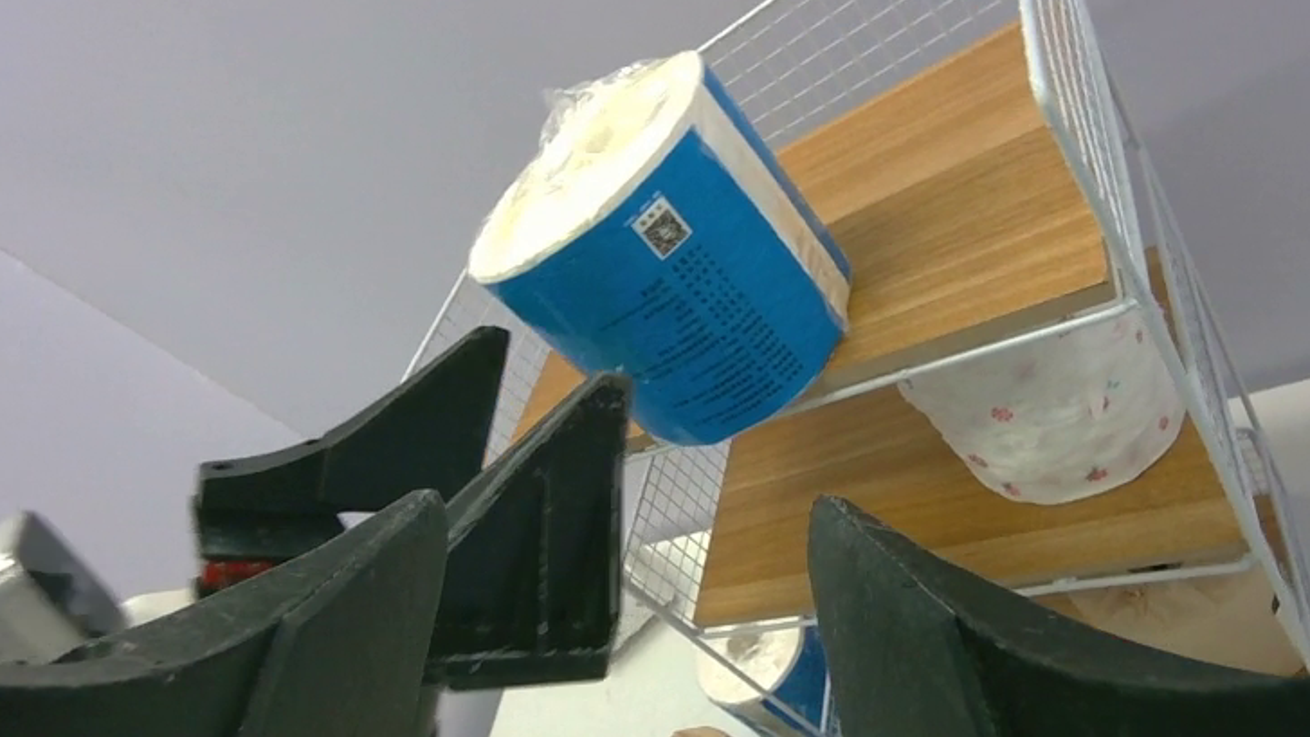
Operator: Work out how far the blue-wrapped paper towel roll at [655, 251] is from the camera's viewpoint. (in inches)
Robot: It's about 9.7 inches away.
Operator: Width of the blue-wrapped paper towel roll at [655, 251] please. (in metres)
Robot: Around 0.132 metres, I'd say.
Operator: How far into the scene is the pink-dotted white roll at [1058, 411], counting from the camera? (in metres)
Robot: Roughly 0.325 metres from the viewpoint.
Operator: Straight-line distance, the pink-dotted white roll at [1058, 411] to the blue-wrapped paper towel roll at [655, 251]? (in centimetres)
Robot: Just about 19.4 centimetres.
